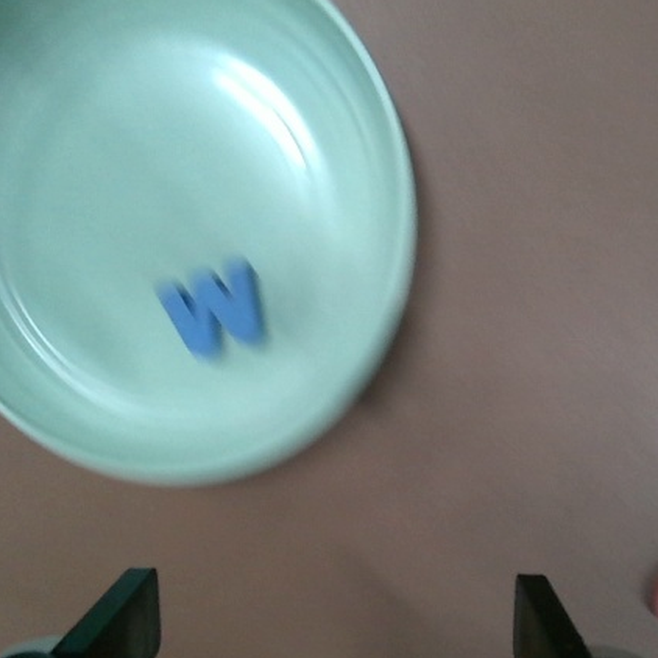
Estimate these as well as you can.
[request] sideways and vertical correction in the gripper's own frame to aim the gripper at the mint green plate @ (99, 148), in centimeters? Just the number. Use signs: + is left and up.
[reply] (9.9, 14.4)
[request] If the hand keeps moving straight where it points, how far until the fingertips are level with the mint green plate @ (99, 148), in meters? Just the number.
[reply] 0.085
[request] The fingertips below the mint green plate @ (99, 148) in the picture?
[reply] yes
